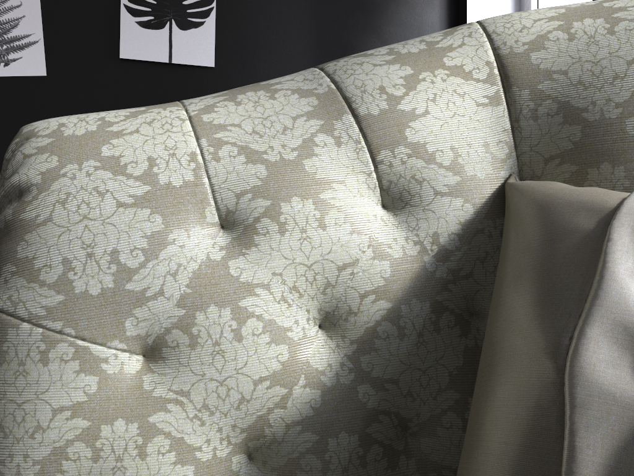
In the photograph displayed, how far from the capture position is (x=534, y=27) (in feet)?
2.56

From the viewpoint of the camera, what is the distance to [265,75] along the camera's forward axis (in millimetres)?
2543

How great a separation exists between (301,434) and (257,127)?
0.39 m

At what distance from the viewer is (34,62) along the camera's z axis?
89.9 inches

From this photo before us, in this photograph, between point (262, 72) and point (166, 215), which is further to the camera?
point (262, 72)

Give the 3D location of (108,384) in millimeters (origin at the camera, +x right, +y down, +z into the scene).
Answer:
(-234, 152, 615)

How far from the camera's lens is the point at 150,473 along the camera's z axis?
0.60 meters

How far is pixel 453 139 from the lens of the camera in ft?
2.39

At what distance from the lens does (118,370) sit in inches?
24.5

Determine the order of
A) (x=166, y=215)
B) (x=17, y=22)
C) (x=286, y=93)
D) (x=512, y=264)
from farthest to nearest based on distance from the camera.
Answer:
(x=17, y=22), (x=286, y=93), (x=166, y=215), (x=512, y=264)

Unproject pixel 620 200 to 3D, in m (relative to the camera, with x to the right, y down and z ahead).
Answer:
(0.31, -0.05, 0.56)

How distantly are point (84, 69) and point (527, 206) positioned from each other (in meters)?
2.22

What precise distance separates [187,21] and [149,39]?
186 millimetres

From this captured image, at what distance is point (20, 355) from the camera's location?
0.60 m

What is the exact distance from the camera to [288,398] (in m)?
0.65

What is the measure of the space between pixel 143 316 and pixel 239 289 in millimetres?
113

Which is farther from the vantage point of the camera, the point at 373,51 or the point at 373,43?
the point at 373,43

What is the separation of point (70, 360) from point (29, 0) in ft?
7.30

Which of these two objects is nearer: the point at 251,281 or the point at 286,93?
the point at 251,281

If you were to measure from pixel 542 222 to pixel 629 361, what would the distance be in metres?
0.20

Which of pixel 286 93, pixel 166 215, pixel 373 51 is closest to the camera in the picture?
pixel 166 215

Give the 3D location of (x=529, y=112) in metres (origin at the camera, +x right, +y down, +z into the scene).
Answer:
(0.28, -0.18, 0.73)

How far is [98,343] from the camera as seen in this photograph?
2.02 feet
